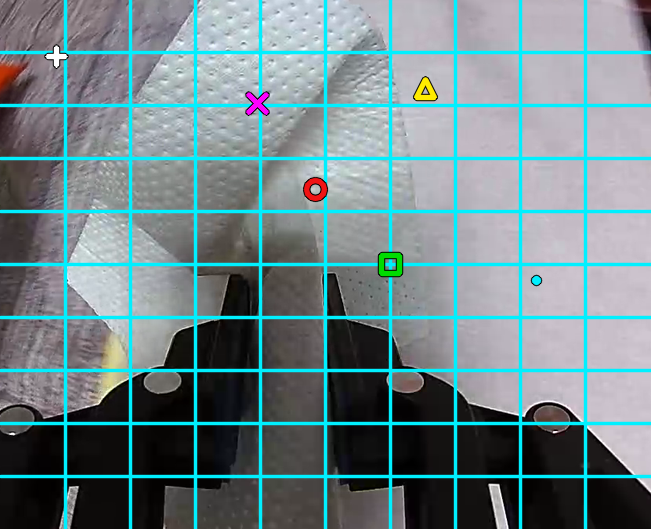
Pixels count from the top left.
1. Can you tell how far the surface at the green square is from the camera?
Approx. 5.5 inches.
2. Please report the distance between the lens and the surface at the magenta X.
Approx. 4.2 inches.
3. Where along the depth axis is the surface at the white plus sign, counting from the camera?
Approx. 11.6 inches.
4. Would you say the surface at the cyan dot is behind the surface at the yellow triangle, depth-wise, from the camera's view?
No.
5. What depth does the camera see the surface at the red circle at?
Approx. 5.1 inches.
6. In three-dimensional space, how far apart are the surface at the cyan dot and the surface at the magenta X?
Approx. 5.7 inches.
